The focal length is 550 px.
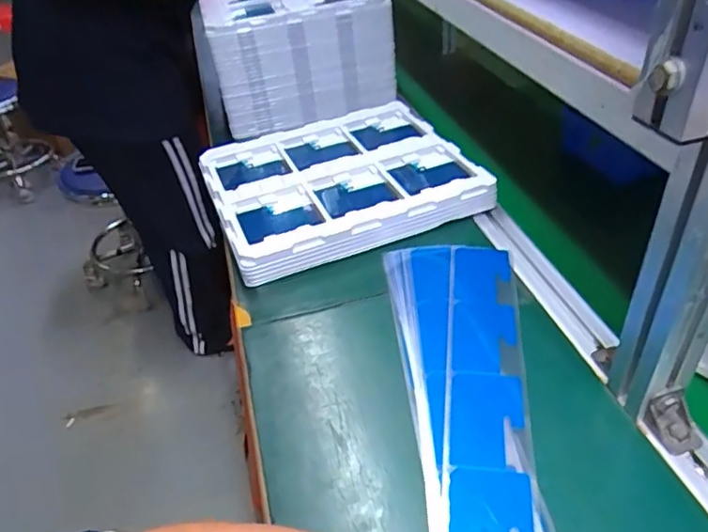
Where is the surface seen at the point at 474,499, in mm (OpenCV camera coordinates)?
(88, 171, 406)

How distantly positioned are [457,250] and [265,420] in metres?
0.285

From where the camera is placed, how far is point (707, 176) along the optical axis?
0.319 metres

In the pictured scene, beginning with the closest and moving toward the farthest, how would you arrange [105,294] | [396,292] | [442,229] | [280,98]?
1. [396,292]
2. [442,229]
3. [280,98]
4. [105,294]

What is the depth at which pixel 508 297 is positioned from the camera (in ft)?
1.825

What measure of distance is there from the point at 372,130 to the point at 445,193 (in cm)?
18.4

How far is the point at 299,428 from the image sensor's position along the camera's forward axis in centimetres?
47.7

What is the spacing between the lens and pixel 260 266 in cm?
60.4

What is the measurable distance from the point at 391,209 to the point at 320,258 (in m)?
0.103

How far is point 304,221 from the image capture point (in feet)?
2.124

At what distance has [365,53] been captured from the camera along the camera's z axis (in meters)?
0.803

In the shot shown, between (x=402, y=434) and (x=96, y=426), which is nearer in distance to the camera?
(x=402, y=434)

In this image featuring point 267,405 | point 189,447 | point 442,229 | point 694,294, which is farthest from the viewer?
point 189,447

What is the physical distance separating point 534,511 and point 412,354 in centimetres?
16.6

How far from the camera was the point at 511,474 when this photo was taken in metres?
0.414

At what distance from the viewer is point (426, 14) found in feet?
2.601

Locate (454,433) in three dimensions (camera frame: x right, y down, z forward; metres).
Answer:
(0.080, 0.135, 0.444)

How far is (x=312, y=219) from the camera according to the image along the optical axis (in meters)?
0.648

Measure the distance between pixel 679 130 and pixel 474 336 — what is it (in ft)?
0.918

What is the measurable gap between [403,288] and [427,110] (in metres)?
0.433

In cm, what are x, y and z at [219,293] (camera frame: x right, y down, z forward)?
(-33.1, 6.8, 136.0)

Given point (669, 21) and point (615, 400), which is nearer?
point (669, 21)

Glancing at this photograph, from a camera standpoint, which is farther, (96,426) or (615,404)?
(96,426)
